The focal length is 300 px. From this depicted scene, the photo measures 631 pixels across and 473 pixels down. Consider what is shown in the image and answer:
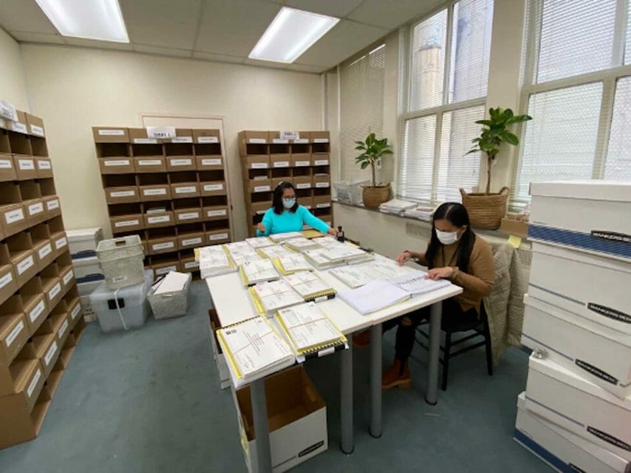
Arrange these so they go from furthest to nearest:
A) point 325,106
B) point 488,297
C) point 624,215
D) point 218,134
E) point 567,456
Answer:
point 325,106, point 218,134, point 488,297, point 567,456, point 624,215

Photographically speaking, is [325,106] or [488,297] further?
[325,106]

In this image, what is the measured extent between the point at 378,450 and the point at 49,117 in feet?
14.8

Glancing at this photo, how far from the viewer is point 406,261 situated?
1.97 metres

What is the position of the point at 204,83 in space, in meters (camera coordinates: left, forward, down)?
(1.48, 3.97, -2.05)

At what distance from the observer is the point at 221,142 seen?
4.11 meters

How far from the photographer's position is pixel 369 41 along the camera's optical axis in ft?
11.3

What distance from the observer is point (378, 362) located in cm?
154

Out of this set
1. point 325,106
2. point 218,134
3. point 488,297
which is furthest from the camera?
point 325,106

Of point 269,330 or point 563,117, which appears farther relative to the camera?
point 563,117

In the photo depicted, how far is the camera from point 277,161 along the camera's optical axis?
4151 mm

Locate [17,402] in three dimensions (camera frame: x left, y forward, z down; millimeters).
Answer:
(1647, 1626, 914)

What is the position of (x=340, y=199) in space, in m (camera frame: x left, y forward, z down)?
(-0.37, 4.39, -0.54)

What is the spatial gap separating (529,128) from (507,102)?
0.86 ft

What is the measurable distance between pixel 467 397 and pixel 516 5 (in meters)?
2.78

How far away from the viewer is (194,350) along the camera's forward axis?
245cm

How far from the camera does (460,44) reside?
2.79 m

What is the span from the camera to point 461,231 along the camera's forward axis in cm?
175

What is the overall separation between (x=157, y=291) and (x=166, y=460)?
1731mm

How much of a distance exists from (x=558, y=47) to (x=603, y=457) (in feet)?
8.03

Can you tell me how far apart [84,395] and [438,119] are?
3784 mm

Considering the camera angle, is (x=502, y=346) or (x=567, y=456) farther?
(x=502, y=346)

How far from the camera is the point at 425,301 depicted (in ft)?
4.81
